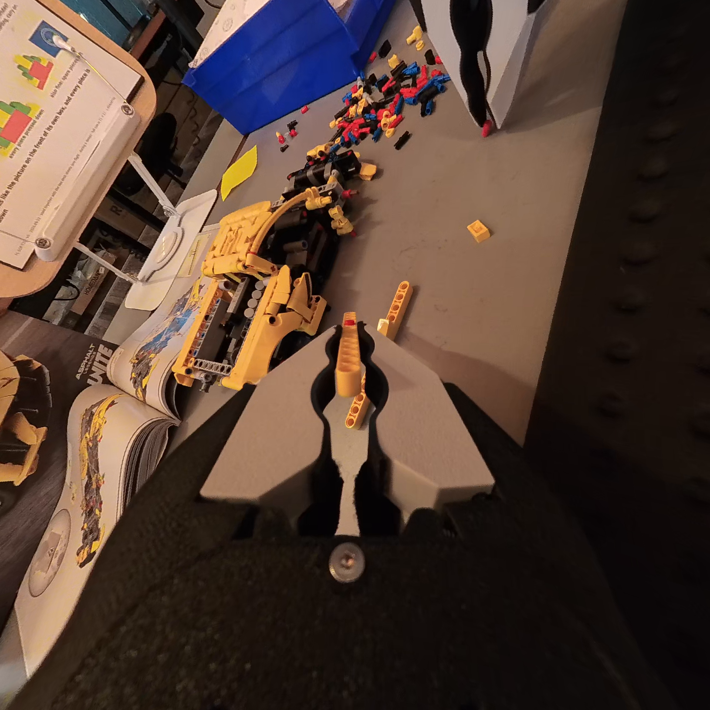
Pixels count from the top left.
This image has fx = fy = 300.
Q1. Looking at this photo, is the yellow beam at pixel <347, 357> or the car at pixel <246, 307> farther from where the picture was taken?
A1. Probably the car.

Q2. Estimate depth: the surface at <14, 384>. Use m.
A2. Close to 0.352 m.

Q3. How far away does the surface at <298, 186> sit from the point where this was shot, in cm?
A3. Its depth is about 30.2 cm.

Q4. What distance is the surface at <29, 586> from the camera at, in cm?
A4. Estimated at 34.0 cm.

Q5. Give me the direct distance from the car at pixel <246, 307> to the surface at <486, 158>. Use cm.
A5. It comes to 21.1 cm.

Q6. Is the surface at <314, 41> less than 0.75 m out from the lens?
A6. Yes

